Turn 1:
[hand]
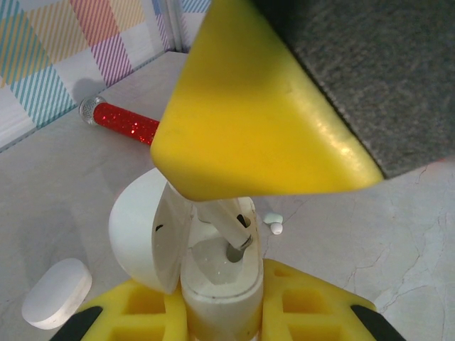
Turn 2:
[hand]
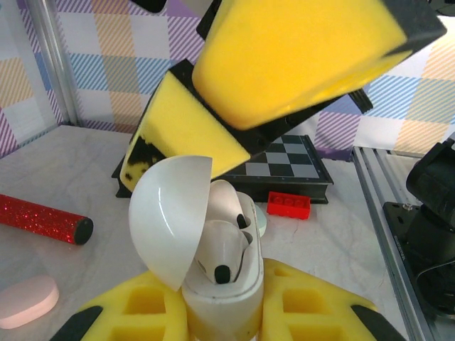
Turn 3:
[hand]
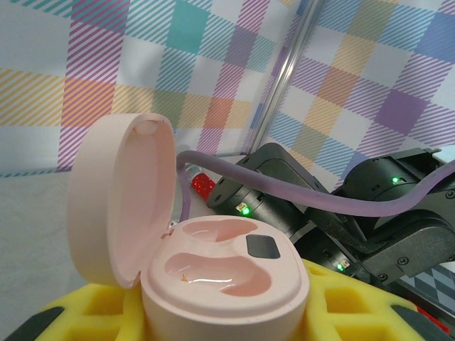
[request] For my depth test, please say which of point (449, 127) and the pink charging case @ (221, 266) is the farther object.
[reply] point (449, 127)
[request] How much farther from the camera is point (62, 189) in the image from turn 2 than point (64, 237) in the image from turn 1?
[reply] 166 millimeters
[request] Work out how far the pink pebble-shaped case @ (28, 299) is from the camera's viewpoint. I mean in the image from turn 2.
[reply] 284 millimeters
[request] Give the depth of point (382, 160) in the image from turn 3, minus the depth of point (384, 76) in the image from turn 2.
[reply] -338 millimeters
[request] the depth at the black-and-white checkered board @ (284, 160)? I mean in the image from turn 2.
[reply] 504 millimeters
